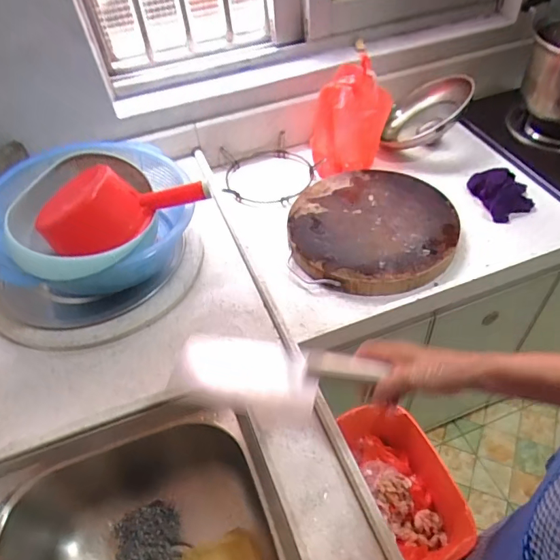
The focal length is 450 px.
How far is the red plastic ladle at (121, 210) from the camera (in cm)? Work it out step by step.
Edge pixels: (63, 256), (198, 182)
True span ≈ 23.7 cm
Span in pixels = sqrt((198 - 63)^2 + (256 - 182)^2) = 154 px
Distance from the camera = focal length * true span / span in pixels = 450 * 23.7 / 154 = 69.3 cm
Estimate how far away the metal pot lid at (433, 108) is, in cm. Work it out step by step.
Edge pixels: (383, 146), (473, 79)
True span ≈ 26.1 cm
Span in pixels = sqrt((473 - 383)^2 + (146 - 79)^2) = 112 px
Distance from the camera = focal length * true span / span in pixels = 450 * 26.1 / 112 = 104.9 cm
